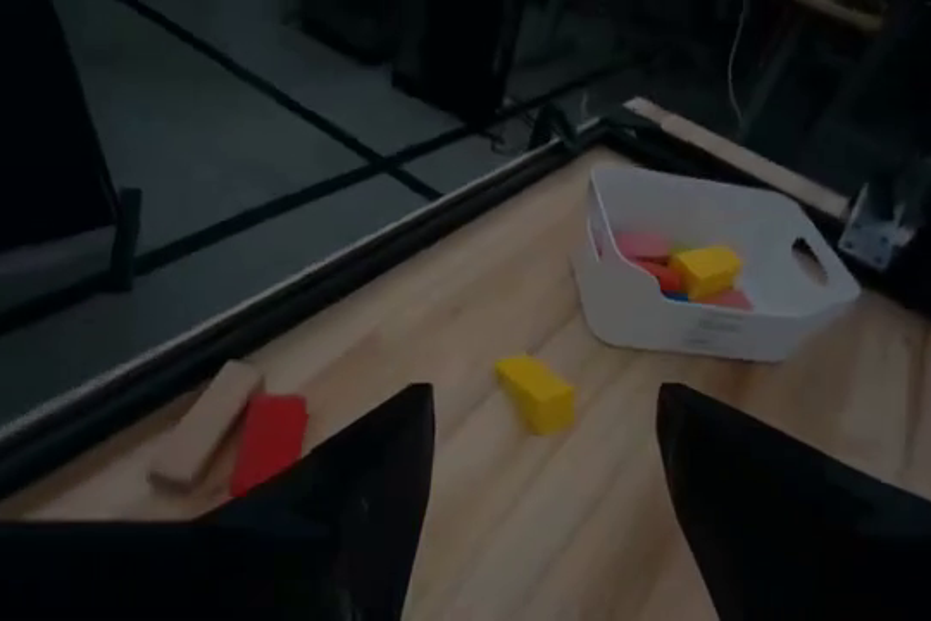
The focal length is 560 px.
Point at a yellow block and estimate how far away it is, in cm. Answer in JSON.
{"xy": [533, 392], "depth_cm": 35.9}
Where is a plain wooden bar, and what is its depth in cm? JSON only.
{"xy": [204, 425], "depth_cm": 30.2}
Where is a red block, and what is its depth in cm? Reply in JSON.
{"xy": [264, 442], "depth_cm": 30.1}
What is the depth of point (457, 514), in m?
0.31
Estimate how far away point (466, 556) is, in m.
0.30
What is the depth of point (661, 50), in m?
3.36
